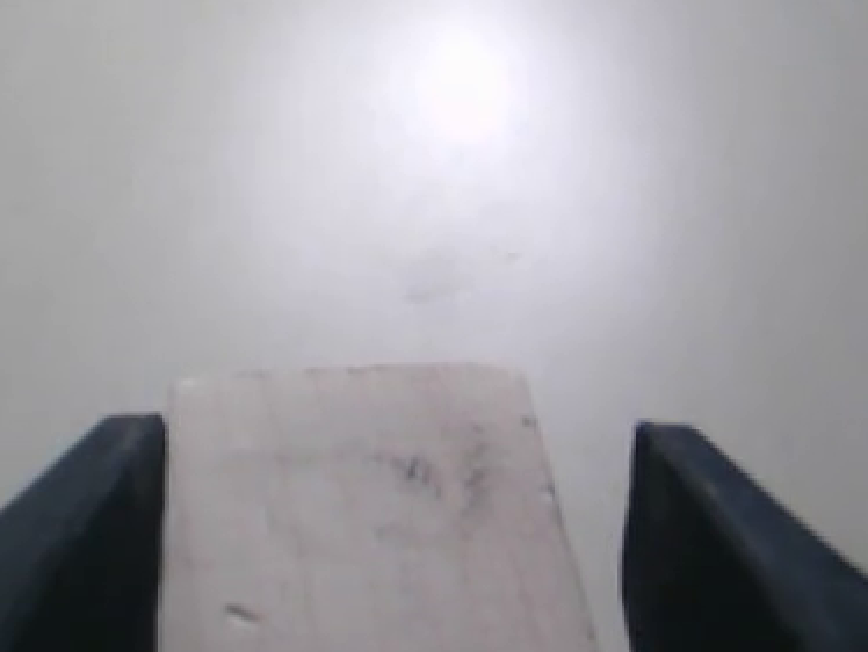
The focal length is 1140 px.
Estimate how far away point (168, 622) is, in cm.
10.0
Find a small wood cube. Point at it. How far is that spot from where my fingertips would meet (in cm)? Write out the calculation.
Where the fingertips would meet: at (415, 503), depth: about 12.0 cm
Small wood cube: at (381, 634), depth: about 10.0 cm
Ahead = object depth - fingertip depth = 10.0 - 12.0 = -2.0 cm
Right of the fingertips: about -0.3 cm
Down from the fingertips: about 0.6 cm
Total distance = sqrt(ahead^2 + right^2 + down^2) = sqrt((-2.0)^2 + (-0.3)^2 + 0.6^2) = 2.1 cm
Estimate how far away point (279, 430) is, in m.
0.12
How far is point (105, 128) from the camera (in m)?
0.56
